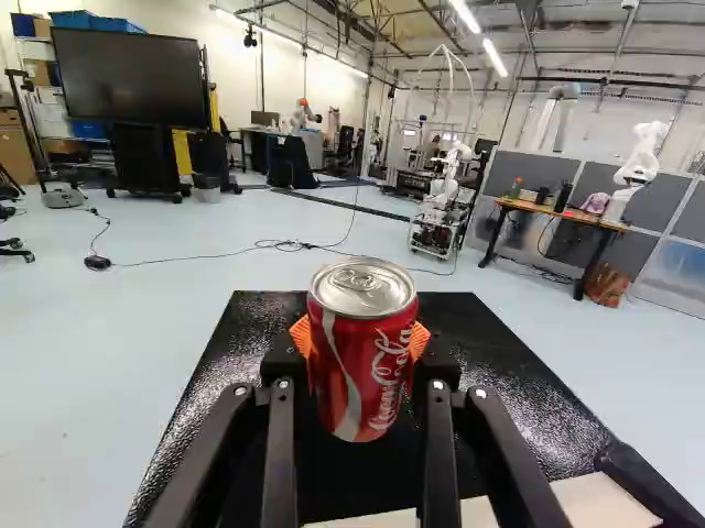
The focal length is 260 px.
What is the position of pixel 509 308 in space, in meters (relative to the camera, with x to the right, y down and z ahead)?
(1.214, 0.271, 2.156)

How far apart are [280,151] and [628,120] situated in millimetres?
7469

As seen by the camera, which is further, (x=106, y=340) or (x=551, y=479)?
(x=106, y=340)

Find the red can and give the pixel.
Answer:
(364, 370)

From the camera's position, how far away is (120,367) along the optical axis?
117.1 cm

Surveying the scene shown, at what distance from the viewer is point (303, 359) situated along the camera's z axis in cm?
14.3

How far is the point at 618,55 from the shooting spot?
5.272 meters

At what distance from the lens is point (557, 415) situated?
0.308 metres

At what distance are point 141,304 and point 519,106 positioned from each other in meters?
8.315

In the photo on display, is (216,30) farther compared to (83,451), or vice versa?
(216,30)

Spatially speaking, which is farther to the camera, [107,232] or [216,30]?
[216,30]

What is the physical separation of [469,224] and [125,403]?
349.4 centimetres

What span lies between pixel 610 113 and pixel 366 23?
19.389ft

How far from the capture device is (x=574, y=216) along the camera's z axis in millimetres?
2310

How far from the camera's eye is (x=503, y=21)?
5.671 m

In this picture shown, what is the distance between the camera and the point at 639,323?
216.5cm

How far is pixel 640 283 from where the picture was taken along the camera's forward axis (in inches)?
101.49

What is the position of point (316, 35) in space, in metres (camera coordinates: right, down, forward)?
(-1.048, -5.701, 6.176)
